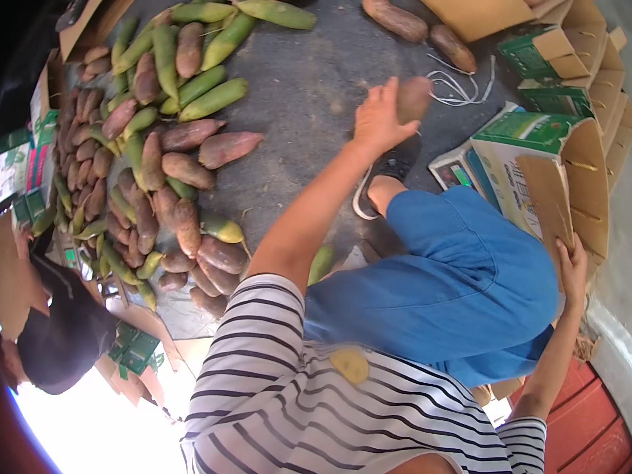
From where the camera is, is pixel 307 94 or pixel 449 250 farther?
pixel 307 94

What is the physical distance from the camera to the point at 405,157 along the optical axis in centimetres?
50.8

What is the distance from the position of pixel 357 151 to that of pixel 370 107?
90mm

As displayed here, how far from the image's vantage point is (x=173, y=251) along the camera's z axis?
0.69 meters

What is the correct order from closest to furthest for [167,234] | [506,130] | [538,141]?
[538,141] → [506,130] → [167,234]

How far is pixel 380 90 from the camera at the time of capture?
344mm

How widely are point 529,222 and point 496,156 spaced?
0.527ft

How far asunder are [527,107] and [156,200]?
115.1 centimetres

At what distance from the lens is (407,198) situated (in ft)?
1.19

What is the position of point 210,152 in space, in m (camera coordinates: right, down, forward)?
(-0.252, -0.192, 0.508)

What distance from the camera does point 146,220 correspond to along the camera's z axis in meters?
0.60

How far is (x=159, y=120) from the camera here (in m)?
0.52

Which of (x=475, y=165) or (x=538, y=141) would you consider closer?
(x=538, y=141)

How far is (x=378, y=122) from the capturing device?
1.122 feet

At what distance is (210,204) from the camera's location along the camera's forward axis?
0.65 meters

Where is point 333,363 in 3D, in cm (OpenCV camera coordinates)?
(1.4, 12.0, 20.9)

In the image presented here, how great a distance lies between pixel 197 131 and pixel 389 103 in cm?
45.2

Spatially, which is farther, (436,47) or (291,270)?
(436,47)

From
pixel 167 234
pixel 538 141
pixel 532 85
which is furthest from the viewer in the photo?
pixel 167 234

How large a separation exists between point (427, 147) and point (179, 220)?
0.67 meters

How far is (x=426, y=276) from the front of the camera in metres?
0.25

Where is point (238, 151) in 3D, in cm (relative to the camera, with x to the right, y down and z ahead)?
(-18.9, -20.1, 53.8)

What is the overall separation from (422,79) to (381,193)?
0.24 metres
